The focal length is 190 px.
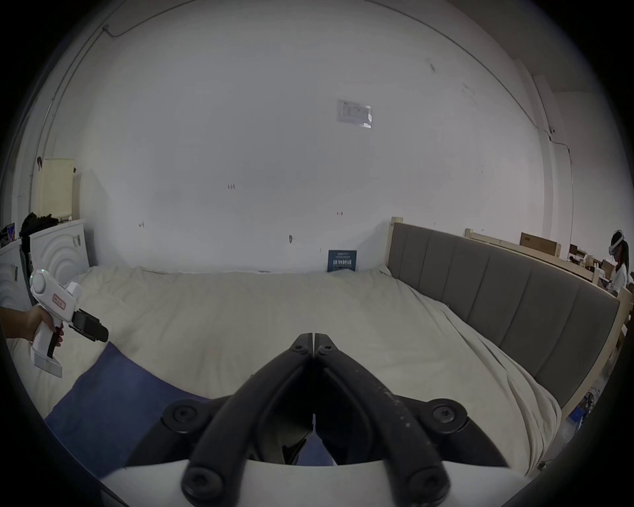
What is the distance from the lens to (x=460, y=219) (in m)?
1.22

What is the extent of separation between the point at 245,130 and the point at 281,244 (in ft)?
2.21

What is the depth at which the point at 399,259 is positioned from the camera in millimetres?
935

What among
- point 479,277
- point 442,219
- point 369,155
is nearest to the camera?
point 479,277

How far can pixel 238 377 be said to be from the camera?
32.3 centimetres

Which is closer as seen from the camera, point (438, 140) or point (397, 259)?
point (397, 259)

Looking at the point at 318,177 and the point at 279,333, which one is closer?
the point at 279,333

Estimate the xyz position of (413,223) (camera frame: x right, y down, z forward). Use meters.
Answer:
(0.646, -0.203, 1.148)

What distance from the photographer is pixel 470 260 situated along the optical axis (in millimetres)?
492

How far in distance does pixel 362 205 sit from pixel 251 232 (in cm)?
64.9

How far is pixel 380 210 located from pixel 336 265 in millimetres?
433

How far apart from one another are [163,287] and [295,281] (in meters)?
0.63

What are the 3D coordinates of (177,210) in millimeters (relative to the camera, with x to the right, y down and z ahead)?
(-795, -248, 858)

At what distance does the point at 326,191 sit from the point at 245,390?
1027 mm

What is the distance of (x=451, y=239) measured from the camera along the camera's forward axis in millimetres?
591

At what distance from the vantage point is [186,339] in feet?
1.30

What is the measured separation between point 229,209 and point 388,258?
94.0 centimetres

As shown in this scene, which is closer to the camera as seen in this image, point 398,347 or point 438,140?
point 398,347

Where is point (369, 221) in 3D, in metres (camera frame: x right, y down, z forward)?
(0.317, -0.193, 1.088)

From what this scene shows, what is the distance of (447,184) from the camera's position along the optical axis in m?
1.12

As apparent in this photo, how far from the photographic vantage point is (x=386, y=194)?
3.491ft

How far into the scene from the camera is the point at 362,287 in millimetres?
828

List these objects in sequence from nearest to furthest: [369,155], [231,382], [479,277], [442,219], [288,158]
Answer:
1. [231,382]
2. [479,277]
3. [288,158]
4. [369,155]
5. [442,219]
